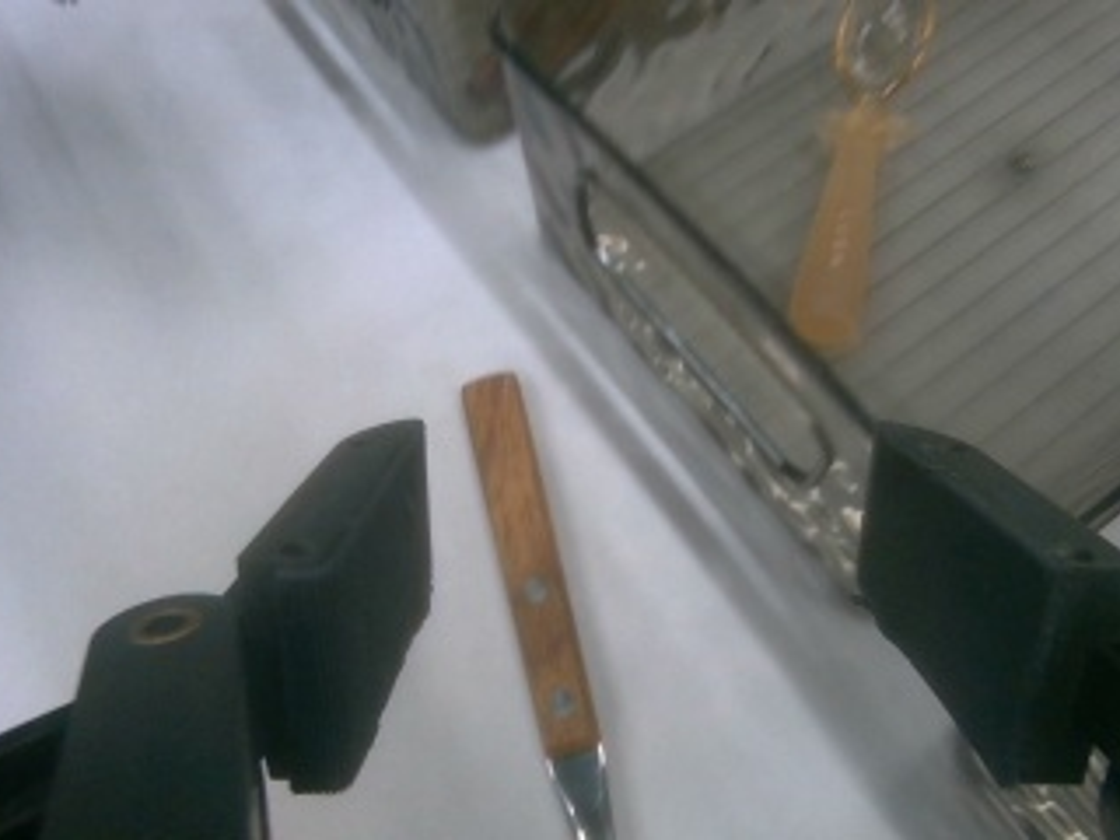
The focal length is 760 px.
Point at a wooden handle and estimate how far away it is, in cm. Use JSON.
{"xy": [491, 393], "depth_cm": 20.7}
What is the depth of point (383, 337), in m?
0.23
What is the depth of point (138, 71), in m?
0.28
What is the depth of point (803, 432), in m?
0.15
